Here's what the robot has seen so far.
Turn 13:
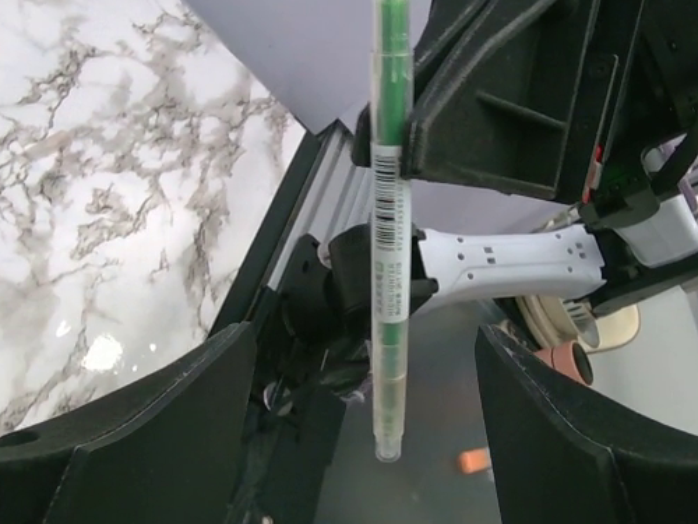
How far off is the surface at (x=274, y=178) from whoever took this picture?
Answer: 59.4 cm
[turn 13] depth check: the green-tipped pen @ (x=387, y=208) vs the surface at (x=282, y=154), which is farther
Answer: the surface at (x=282, y=154)
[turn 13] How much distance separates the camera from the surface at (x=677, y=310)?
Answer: 241.8 cm
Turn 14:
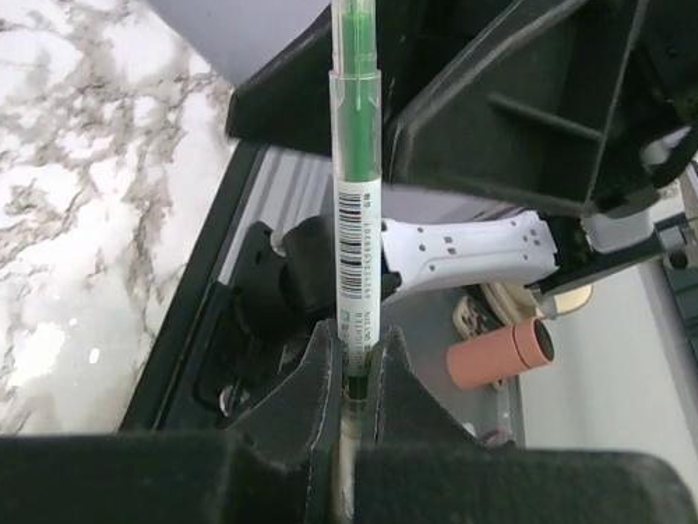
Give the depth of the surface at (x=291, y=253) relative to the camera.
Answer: 44.0 cm
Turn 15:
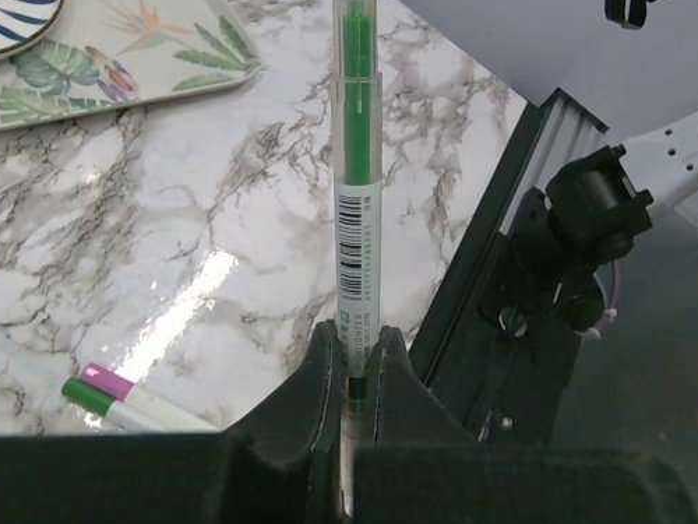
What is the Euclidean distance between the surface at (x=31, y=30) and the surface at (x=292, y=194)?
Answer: 23.5 cm
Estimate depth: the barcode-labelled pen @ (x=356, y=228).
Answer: 11.2 cm
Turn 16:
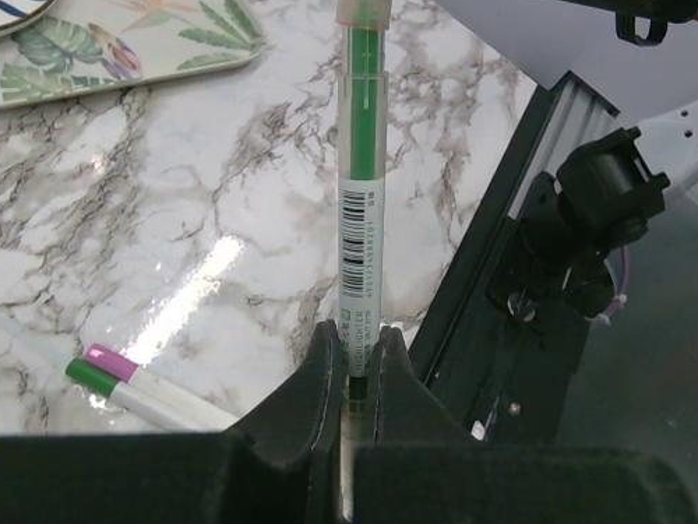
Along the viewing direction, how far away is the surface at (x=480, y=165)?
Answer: 57.9 cm
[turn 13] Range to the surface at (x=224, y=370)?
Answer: 12.5 cm
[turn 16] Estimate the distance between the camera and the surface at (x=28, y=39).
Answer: 43.0 cm
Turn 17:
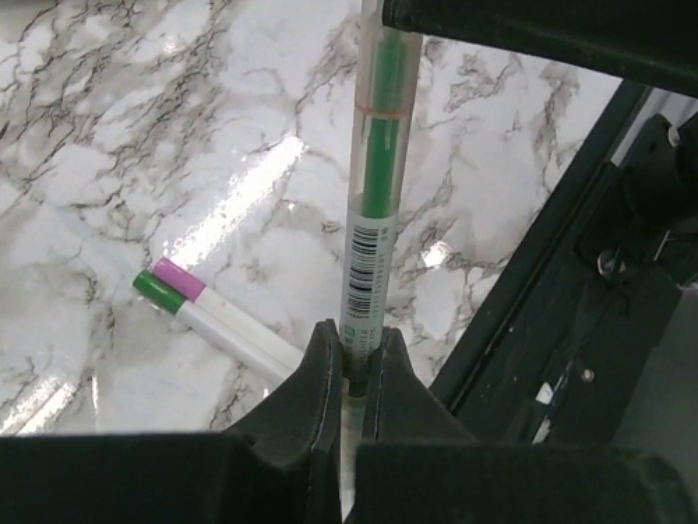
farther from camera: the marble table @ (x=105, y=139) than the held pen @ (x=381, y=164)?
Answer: yes
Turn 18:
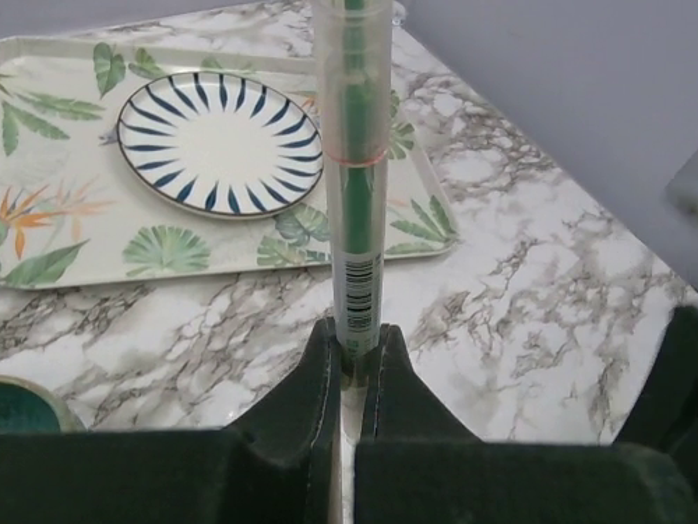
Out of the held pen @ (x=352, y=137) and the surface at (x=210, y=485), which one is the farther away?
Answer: the held pen @ (x=352, y=137)
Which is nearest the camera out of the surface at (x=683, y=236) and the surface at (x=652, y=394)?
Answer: the surface at (x=652, y=394)
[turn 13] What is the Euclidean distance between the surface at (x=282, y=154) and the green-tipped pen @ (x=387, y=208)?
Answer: 50.9 cm
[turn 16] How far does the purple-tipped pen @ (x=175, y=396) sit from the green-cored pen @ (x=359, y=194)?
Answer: 28.3 cm
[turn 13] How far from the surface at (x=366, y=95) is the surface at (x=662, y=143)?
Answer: 46.5 cm
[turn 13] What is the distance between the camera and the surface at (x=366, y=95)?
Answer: 69.2 cm
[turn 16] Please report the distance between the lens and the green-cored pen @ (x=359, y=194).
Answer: 11.0 cm
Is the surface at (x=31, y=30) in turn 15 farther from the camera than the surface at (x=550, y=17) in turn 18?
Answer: no
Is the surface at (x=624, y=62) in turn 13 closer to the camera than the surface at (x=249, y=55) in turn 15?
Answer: yes
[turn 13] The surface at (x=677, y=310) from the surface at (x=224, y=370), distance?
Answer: 277.6 cm
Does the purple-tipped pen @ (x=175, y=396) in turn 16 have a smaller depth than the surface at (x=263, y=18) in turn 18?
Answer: yes
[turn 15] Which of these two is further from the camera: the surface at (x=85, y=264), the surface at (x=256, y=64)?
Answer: the surface at (x=256, y=64)
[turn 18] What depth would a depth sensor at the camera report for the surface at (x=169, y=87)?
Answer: 58.8 cm
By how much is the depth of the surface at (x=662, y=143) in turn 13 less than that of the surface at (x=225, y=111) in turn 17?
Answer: 10.2 cm
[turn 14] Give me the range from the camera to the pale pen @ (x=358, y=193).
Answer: 11.1 cm
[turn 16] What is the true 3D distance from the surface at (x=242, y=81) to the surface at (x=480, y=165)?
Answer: 25.6 cm
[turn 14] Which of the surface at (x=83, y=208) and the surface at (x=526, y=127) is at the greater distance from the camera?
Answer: the surface at (x=83, y=208)
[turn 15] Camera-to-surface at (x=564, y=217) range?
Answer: 46.4 cm
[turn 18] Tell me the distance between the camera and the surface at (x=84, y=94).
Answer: 56.9 cm
